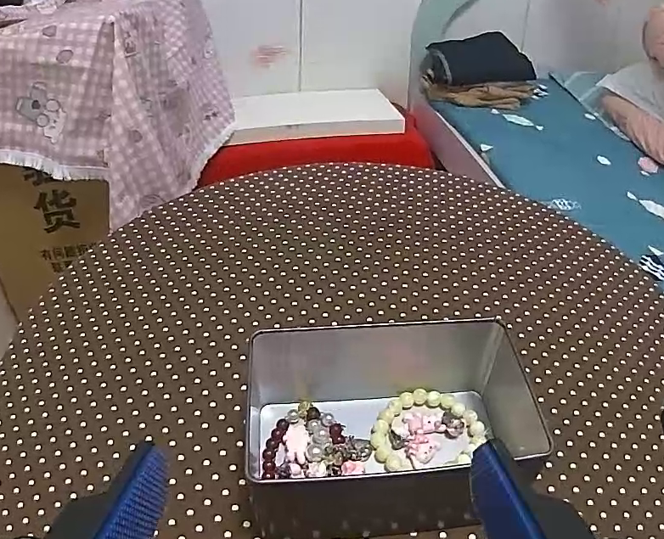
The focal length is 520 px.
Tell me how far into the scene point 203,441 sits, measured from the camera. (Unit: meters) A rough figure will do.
0.30m.
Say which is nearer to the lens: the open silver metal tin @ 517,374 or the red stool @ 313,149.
The open silver metal tin.
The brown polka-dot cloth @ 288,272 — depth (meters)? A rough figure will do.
0.43m.
